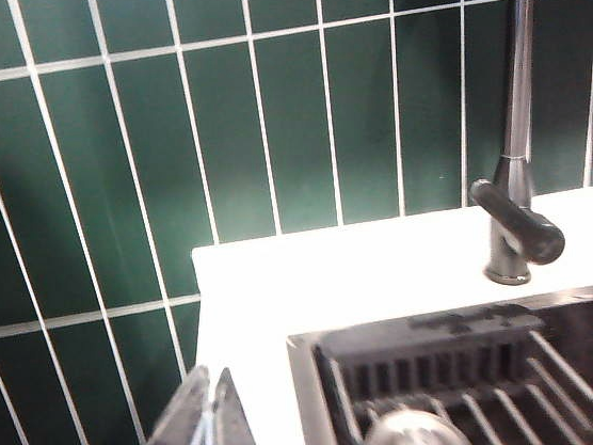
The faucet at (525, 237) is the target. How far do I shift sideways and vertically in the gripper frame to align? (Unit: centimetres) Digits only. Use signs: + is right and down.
[+25.4, +18.1]
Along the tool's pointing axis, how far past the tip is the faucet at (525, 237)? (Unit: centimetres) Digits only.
31.6
